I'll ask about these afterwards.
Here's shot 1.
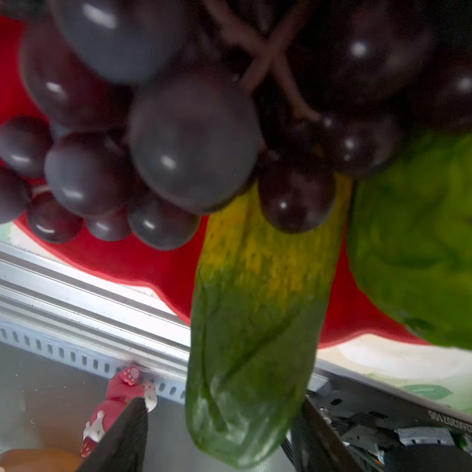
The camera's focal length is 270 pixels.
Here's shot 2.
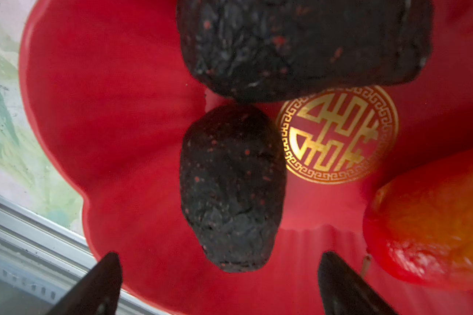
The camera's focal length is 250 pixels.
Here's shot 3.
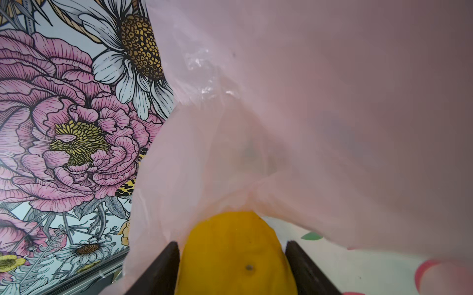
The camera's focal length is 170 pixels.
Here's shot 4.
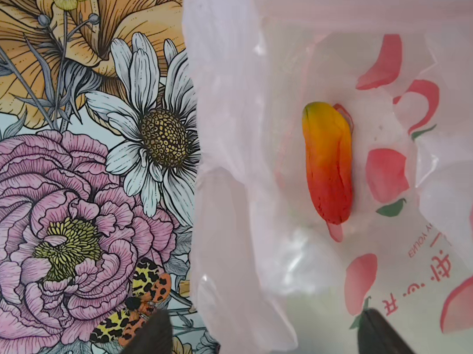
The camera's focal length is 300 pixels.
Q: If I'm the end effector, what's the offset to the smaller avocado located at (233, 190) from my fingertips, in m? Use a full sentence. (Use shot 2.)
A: Using the gripper's own axes, the move from the fingertips to the smaller avocado located at (233, 190) is 0.004 metres to the right, 0.026 metres up and 0.008 metres forward.
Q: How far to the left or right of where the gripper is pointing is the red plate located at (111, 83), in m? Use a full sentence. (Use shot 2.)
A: The left/right displacement of the red plate located at (111, 83) relative to the tool tip is 0.047 metres to the left.
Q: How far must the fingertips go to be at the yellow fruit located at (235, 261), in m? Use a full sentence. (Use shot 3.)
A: The gap between the jaw tips and the yellow fruit located at (235, 261) is about 0.022 metres.
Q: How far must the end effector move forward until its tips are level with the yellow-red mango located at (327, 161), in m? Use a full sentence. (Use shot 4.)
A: Counting only the direction the gripper points, the yellow-red mango located at (327, 161) is ahead of the jaw tips by 0.208 metres.
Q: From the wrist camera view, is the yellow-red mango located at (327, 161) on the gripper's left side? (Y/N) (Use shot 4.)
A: N
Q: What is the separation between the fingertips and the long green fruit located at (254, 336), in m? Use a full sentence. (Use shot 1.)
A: The long green fruit located at (254, 336) sits 0.034 metres from the gripper's fingertips.
